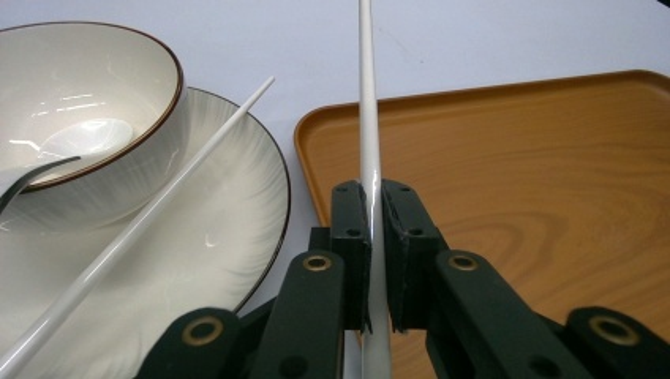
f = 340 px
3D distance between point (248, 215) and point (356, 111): 117 millimeters.
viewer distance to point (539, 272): 196 millimeters.
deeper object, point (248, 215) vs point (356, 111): Point (356, 111).
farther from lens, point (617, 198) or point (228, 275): Point (617, 198).
